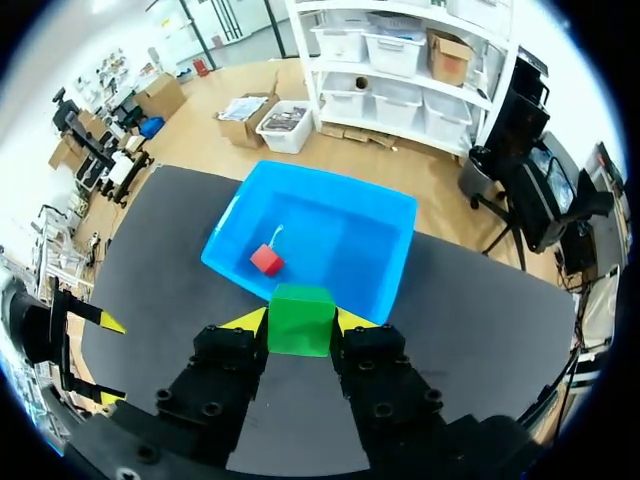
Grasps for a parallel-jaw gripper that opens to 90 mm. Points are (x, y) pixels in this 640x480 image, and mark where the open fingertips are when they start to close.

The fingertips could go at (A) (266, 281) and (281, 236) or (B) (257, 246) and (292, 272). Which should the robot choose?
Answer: B

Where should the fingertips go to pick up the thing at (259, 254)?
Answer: [[250, 249], [297, 272]]

